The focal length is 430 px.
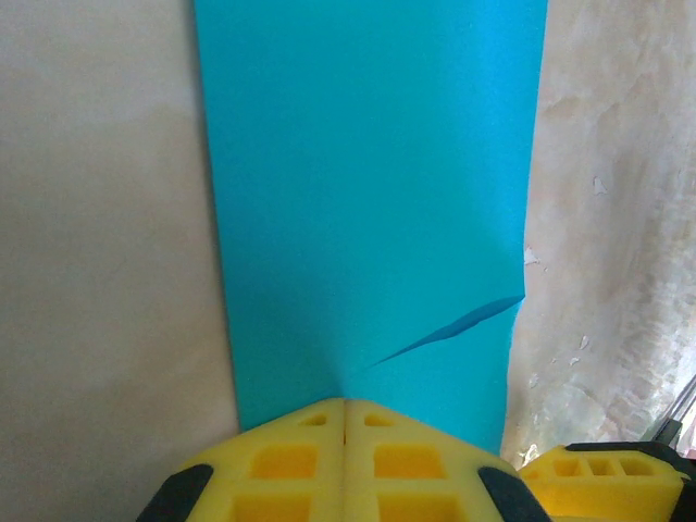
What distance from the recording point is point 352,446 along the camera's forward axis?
0.070m

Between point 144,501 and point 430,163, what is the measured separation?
0.277 ft

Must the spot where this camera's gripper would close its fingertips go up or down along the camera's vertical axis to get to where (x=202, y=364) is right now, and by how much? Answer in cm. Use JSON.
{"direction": "up", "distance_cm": 1.8}

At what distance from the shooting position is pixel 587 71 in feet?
0.445

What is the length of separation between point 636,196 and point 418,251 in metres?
0.155

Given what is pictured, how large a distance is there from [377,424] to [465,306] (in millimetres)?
50

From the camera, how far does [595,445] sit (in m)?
0.176

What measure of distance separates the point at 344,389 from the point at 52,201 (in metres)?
0.065

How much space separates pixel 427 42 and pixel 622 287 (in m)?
0.185

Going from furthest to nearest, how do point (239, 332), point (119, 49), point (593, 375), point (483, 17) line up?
point (593, 375) → point (483, 17) → point (239, 332) → point (119, 49)

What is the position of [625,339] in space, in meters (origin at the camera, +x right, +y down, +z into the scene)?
(0.160, 0.042, 0.238)

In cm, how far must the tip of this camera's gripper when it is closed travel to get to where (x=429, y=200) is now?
5.3

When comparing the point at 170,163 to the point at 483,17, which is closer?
the point at 170,163

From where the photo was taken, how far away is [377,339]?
3.81 inches

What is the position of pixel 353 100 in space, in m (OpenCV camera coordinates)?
(0.002, -0.030, 0.078)

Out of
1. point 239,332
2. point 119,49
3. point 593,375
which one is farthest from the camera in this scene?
point 593,375

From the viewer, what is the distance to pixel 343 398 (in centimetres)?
8.9

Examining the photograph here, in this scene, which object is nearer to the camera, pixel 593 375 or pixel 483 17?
pixel 483 17

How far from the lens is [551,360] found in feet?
0.562

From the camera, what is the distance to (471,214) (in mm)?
110

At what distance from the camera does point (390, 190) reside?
0.089 m

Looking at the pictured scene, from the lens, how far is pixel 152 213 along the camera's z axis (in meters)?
0.060

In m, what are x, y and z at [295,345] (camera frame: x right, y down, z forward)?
(-0.009, 0.015, 0.082)

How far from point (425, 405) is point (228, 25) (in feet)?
0.323

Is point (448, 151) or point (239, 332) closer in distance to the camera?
point (239, 332)

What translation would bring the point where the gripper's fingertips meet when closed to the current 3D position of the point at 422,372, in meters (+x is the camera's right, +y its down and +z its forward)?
(0.020, -0.006, 0.017)

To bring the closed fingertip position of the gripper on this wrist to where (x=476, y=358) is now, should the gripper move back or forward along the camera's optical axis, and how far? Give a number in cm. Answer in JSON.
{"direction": "forward", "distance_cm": 3.4}
